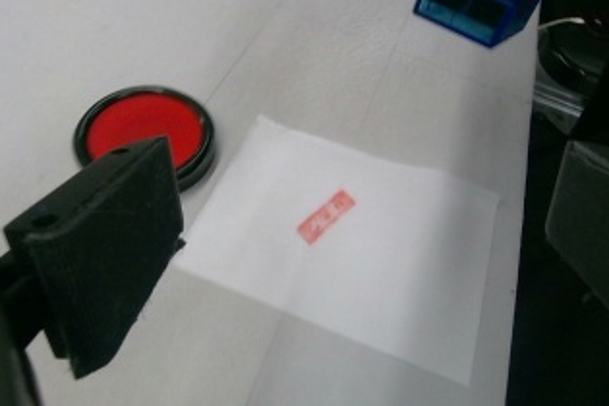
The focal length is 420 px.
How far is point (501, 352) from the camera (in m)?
0.202
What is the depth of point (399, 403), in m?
0.182
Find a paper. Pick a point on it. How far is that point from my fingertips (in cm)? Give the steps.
Where the fingertips would meet: at (355, 179), depth ≈ 10.8 cm
Paper: at (343, 234), depth ≈ 22.0 cm
Ahead = object depth - fingertip depth = 22.0 - 10.8 = 11.2 cm
Right of the fingertips ≈ -0.1 cm
Down from the fingertips ≈ 2.4 cm
Total distance = √(ahead² + right² + down²) = √(11.2² + (-0.1)² + 2.4²) = 11.5 cm
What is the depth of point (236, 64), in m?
0.272
